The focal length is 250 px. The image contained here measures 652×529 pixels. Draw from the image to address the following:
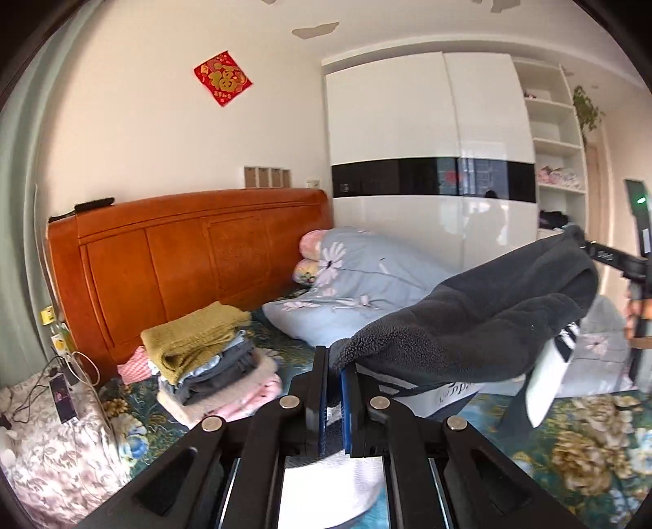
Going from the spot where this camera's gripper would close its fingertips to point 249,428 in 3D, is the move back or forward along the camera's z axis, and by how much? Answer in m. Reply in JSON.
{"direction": "back", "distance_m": 0.065}

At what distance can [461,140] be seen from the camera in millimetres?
1363

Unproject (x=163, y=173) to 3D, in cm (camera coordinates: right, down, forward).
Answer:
(-74.3, -49.5, 85.9)

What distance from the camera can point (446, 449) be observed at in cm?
5.9

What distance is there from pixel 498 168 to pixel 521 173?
18.4 centimetres

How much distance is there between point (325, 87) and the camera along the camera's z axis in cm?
167.3

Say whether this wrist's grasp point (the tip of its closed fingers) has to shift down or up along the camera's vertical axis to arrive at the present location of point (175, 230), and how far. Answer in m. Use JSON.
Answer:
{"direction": "up", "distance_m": 0.247}

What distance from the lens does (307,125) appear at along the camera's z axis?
5.199 ft

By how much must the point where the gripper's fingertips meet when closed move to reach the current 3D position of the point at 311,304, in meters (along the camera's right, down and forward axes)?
(-0.070, 0.045, 0.843)

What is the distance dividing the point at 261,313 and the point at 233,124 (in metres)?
1.05

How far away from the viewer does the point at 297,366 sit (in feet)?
2.67

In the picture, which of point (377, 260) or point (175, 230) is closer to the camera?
point (175, 230)

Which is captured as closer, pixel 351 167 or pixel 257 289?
pixel 257 289

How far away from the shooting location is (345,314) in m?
0.84

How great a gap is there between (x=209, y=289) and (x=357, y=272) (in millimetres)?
669

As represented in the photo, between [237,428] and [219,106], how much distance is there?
1482 mm

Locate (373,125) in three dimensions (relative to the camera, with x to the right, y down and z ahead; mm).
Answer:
(337, -1215, 1608)

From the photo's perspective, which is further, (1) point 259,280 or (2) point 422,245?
(2) point 422,245

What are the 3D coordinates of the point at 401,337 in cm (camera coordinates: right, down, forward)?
(3.7, 2.7, 12.3)

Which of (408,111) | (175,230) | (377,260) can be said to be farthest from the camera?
(408,111)

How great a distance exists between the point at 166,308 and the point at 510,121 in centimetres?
230.6

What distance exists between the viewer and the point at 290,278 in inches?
56.25

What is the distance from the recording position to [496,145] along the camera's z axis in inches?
49.25

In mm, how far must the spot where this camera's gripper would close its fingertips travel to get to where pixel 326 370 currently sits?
29

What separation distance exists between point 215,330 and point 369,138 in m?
1.76

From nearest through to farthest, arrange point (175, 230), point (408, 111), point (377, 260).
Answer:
1. point (175, 230)
2. point (377, 260)
3. point (408, 111)

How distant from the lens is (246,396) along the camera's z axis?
1.887 ft
